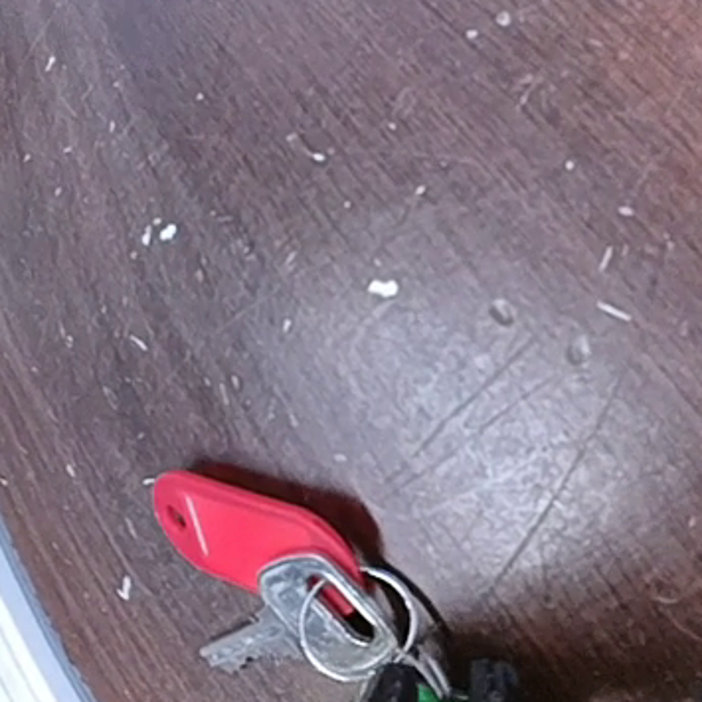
**Question:** Would it be wrong to say the red-tagged key at [232, 532] is in the left half of the picture?
**Answer:** no

**Question:** To reach the red-tagged key at [232, 532] from the image centre, should the gripper move towards or away from the image's left edge?
**Answer:** towards

